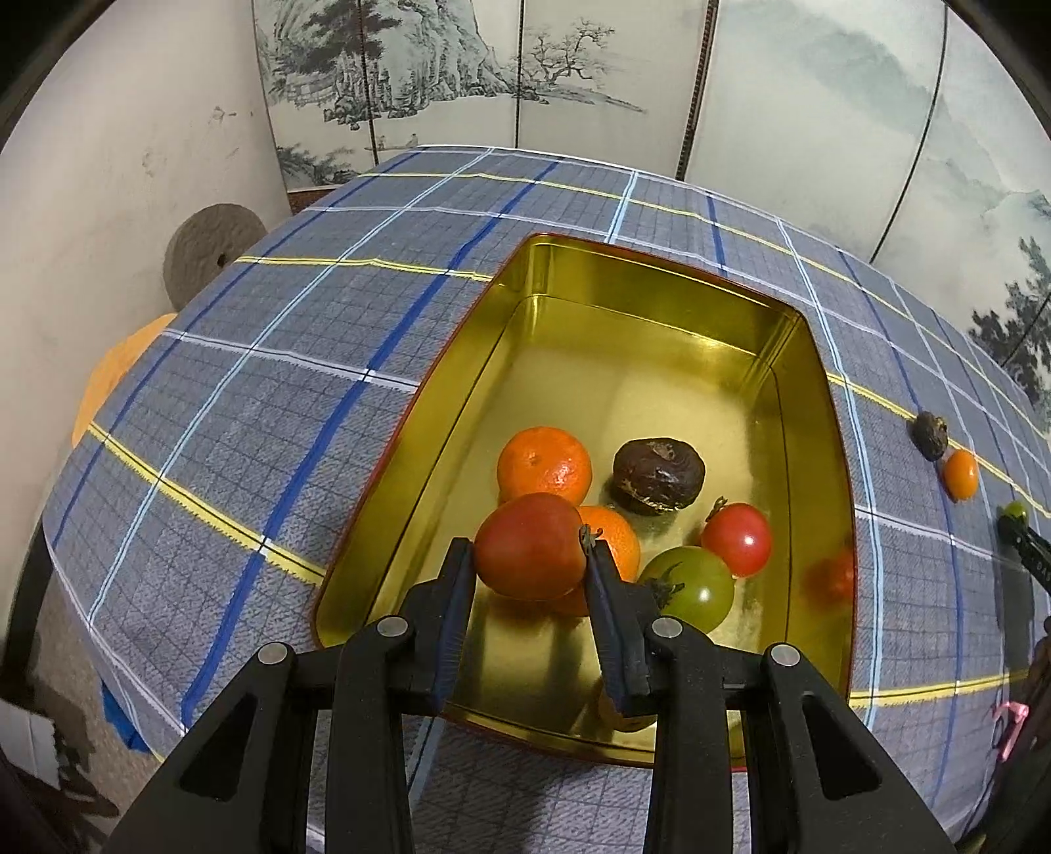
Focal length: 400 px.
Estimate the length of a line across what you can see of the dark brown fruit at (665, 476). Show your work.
Actual size ≈ 4.0 cm
Endpoints: (609, 476), (705, 476)
Apparent size = 705 − 609 = 96 px
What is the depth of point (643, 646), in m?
0.07
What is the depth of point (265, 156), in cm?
101.9
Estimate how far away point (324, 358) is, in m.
0.22
